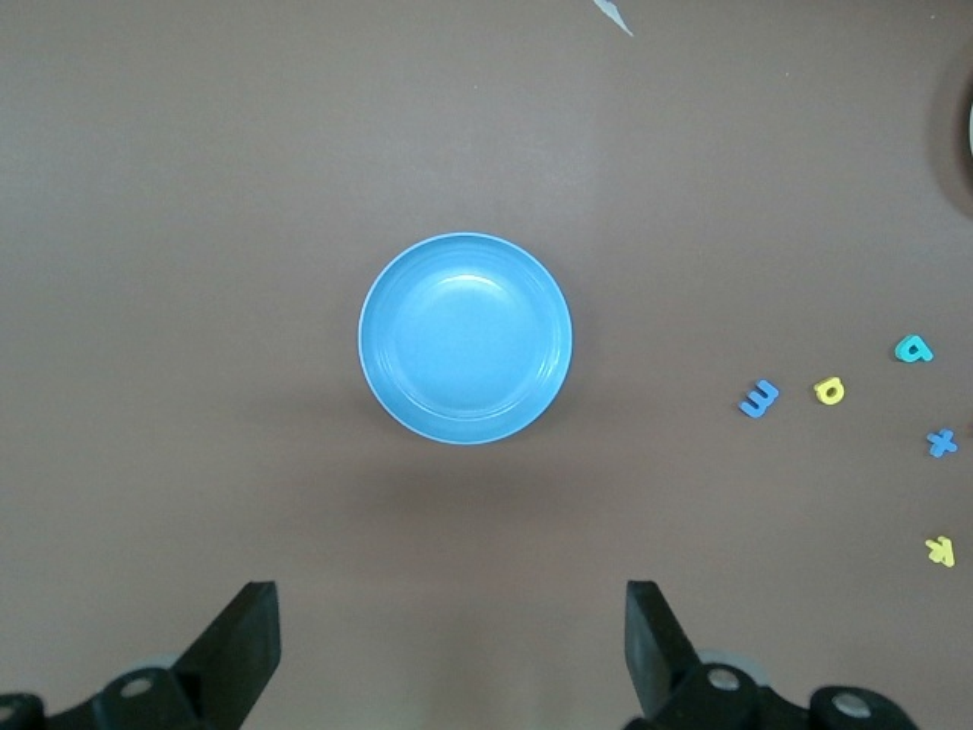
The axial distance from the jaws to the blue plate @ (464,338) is 40.6 centimetres.
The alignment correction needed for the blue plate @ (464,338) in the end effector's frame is 1.6 centimetres to the left and 5.9 centimetres up.
